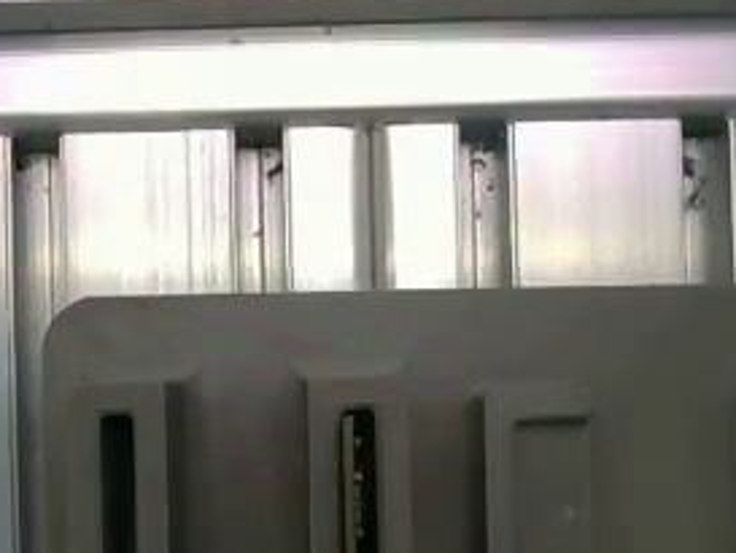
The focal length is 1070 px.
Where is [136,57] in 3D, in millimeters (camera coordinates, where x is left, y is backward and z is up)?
(42, -193, 39)

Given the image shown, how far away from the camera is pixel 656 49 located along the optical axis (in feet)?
0.657

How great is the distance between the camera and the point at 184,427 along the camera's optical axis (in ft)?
0.579

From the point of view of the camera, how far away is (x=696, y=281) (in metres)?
0.196

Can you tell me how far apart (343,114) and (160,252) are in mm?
41

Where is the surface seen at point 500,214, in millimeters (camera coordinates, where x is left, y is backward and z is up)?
(-23, -195, 11)

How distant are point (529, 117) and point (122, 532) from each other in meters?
0.102

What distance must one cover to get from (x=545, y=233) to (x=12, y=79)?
0.325 ft

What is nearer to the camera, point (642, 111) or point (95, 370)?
point (95, 370)

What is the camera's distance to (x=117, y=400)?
157 millimetres

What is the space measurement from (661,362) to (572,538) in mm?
34

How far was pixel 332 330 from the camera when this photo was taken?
0.182 metres

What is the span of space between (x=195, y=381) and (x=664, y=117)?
0.096 m

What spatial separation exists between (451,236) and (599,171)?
2.9 cm

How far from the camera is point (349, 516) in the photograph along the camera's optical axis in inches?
6.26

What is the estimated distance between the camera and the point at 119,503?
0.161 metres

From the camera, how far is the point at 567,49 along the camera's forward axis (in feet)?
0.653

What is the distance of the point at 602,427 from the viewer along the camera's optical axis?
0.183 metres

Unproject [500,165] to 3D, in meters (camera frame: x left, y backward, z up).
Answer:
(-0.023, -0.197, 0.019)
